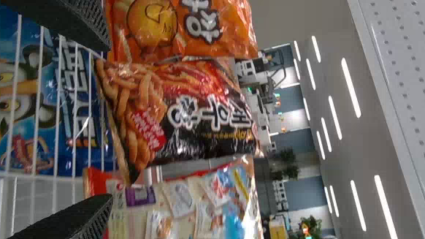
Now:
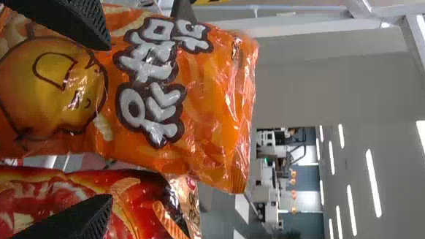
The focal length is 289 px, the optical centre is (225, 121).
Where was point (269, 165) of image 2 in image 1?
[254, 93]
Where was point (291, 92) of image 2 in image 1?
[263, 15]
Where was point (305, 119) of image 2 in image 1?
[280, 38]
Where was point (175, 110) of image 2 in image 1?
[216, 23]
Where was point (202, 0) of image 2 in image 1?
out of view
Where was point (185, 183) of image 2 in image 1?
[224, 63]
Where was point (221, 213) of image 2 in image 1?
hidden
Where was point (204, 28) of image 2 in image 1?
out of view
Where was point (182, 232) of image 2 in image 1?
[231, 83]
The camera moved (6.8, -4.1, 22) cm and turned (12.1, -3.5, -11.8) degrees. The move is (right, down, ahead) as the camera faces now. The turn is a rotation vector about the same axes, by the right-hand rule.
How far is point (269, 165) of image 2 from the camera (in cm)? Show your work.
Match in image 1: (254, 93)
Lens distortion: small
Without the rotation = (254, 93) rotated by (-12.1, 3.5, 11.8) degrees = (271, 162)
Disparity in y = 162 - 165 = -3 px, too small to triangulate
Depth by eye: about 849.5 cm
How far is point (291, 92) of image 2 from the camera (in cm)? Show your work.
Match in image 1: (263, 15)
Lens distortion: small
Without the rotation = (263, 15) rotated by (-12.1, 3.5, 11.8) degrees = (293, 90)
Disparity in x = 293 - 291 = 2 px, too small to triangulate
Depth by eye: about 187.7 cm
